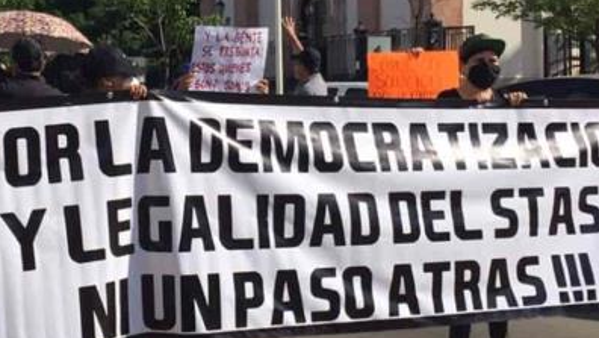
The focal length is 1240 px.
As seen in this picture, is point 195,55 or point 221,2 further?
point 221,2

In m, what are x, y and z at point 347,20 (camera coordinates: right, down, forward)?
(1.63, -5.16, 43.51)

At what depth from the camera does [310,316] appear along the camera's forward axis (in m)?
5.62

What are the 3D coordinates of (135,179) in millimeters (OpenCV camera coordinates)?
(-696, 45, 5232)

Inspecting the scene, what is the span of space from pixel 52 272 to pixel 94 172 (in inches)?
18.0

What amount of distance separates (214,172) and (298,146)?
0.47 m

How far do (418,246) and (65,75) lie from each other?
10.3 ft

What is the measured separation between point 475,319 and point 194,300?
4.90ft

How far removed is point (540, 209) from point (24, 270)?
2732 mm

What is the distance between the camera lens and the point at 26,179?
492 cm

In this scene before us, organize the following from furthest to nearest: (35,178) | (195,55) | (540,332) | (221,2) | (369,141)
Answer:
(221,2) → (195,55) → (540,332) → (369,141) → (35,178)

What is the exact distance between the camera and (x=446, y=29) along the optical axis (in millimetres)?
36443

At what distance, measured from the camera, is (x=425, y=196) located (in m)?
6.04

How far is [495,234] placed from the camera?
6.19 m

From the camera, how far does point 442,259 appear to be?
6010 millimetres

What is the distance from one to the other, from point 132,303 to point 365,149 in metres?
1.40

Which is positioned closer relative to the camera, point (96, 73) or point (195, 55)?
point (96, 73)

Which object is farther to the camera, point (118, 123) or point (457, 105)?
point (457, 105)

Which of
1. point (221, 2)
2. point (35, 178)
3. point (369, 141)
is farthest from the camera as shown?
point (221, 2)

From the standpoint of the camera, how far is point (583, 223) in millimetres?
6449

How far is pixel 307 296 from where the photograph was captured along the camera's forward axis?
562 centimetres

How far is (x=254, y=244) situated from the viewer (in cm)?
552

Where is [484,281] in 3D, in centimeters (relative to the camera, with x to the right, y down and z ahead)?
(89, 54, 611)
